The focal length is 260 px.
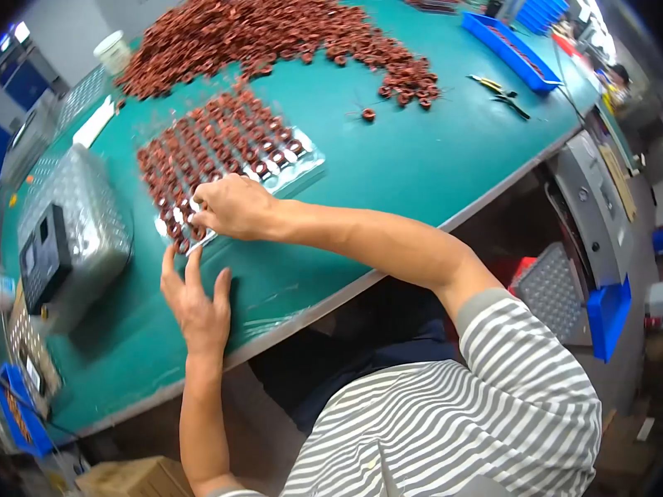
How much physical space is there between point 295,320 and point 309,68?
511mm

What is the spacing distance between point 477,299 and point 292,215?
0.220 m

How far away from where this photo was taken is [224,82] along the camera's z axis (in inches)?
16.06

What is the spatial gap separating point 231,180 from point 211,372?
0.792 ft

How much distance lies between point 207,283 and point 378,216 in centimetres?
24.6

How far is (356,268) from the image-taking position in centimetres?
37.6

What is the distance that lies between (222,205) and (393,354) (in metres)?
0.421

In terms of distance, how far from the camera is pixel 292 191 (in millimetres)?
378

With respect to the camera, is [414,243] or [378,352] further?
[378,352]

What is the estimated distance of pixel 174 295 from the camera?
28.5cm

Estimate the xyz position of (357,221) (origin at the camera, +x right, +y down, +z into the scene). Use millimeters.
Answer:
(29, -30, 280)

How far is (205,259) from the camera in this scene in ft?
1.107

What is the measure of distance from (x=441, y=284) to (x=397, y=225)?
0.088 metres

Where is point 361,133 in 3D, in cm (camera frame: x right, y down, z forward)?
(5.5, -20.9, 42.5)

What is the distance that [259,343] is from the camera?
0.336 metres

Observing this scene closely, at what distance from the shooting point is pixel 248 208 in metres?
0.265

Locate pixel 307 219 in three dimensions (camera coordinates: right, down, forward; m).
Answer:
(-0.026, -0.032, 0.275)

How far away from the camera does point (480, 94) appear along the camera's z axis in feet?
1.560

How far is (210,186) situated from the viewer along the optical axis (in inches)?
10.68
